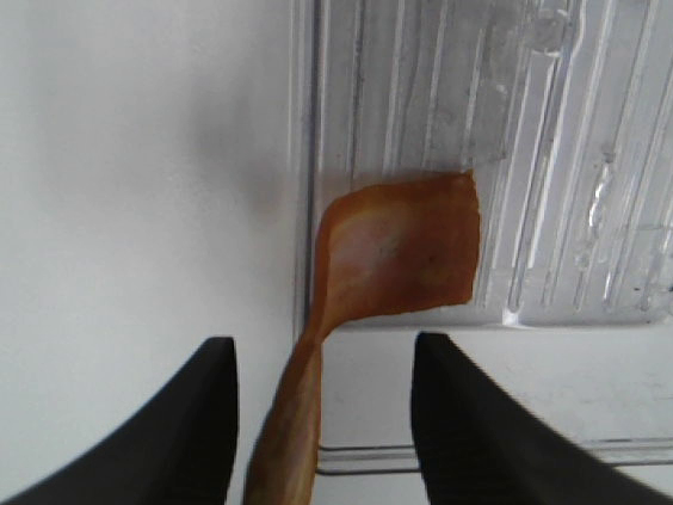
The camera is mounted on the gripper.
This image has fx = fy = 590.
The photo places the bacon strip seen at column 403, row 242 at a depth of 17.4 cm.
Of the point at column 97, row 435 and the point at column 38, row 172, the lower depth value goes to the point at column 38, row 172.
In camera coordinates, the point at column 220, row 463 has a depth of 10.3 cm.
Looking through the camera, the point at column 269, row 282 is about 18.1 cm away.
Along the camera's viewing axis, the point at column 488, row 277 is 18.8 cm out.
distance from the point at column 488, row 277 to the bacon strip seen at column 403, row 242 is roughly 3.3 cm
The estimated depth of the point at column 356, row 214 from the camera is 16.6 cm.
